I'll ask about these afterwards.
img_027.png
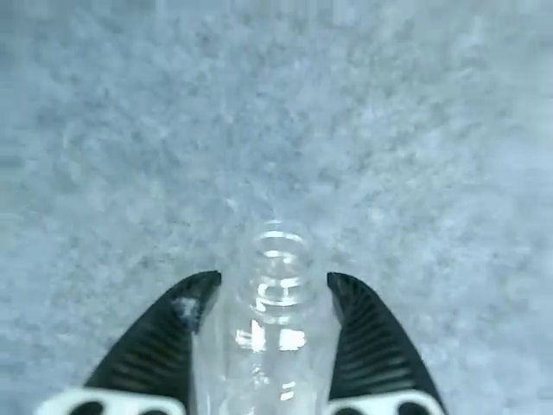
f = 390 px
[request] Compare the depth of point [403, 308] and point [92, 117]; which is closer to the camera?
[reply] point [92, 117]
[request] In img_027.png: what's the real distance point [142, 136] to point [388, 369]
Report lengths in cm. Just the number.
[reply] 10.4
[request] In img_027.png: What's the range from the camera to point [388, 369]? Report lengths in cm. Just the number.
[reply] 8.2
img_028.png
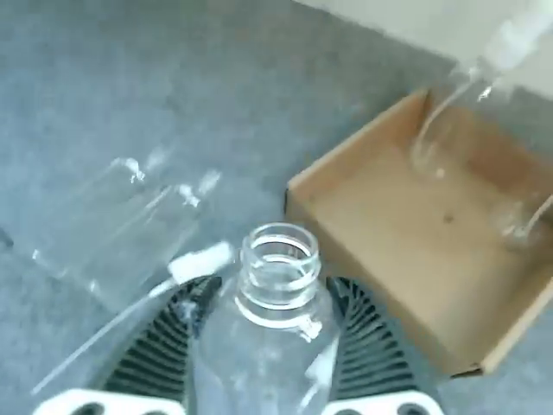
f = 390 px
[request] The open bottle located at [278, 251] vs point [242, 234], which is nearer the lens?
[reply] open bottle located at [278, 251]
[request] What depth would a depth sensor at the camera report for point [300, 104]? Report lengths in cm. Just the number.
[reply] 34.7
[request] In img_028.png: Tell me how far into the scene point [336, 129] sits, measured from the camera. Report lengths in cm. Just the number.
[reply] 33.3
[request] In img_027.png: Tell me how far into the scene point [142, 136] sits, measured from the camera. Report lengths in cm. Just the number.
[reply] 13.2
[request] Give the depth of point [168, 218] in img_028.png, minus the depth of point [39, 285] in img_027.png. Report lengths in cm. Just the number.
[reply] 11.3
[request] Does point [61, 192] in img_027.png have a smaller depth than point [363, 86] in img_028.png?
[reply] yes
